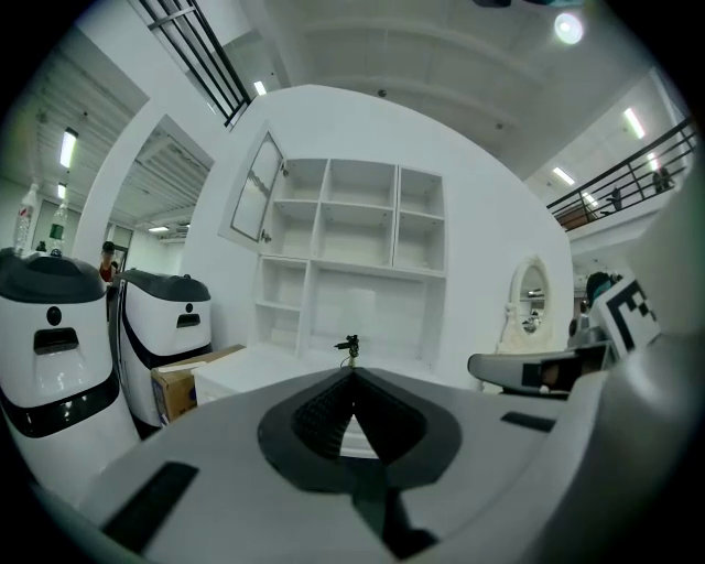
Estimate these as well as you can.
Tell me the distance from the viewpoint to the surface at 403,250.
Around 102.8 cm.
Camera distance of the open shelves @ 354,255?
Depth: 105.3 cm.
Tell me the distance from the viewpoint to the surface at 435,161.
Roughly 108.7 cm from the viewpoint.
Distance from camera to the surface at 206,333: does it exceed 60 cm? Answer yes or no.
yes
Checking: how far is the surface at 198,299 from my camera right now?
Looks like 80.8 cm.
What's the range from the camera to the surface at 425,136?
The surface at 425,136 sits about 112.3 cm away.
Estimate the true distance between the surface at 403,250 and the open shelves @ 354,255.
I'd say 32.0 cm.
